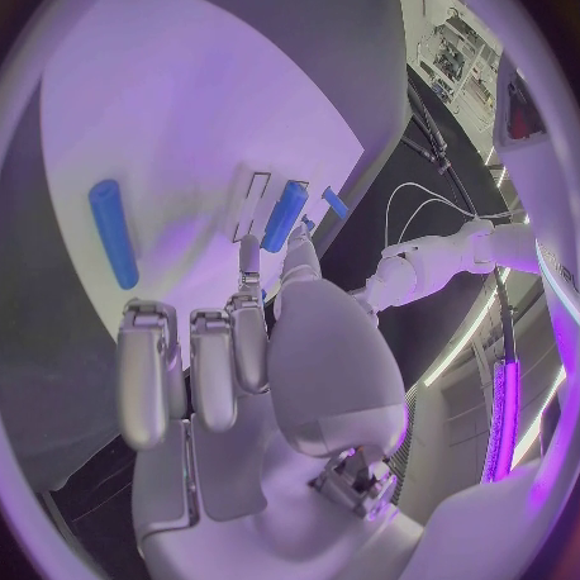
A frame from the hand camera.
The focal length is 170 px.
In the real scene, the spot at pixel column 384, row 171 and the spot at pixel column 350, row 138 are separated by 0.520 m, point to point.
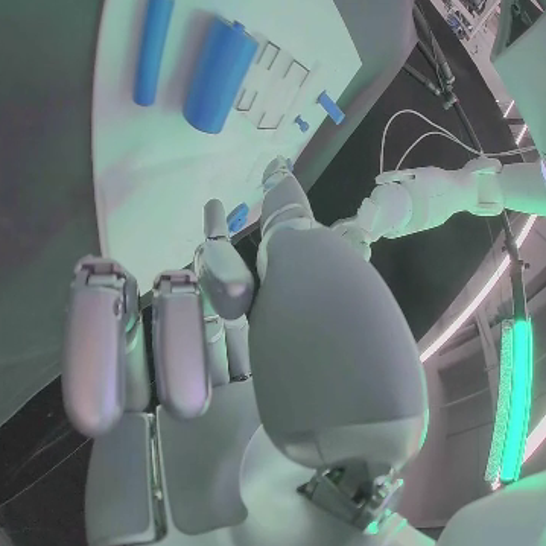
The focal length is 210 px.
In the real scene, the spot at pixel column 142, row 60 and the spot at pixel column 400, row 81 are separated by 0.820 m, point to point.
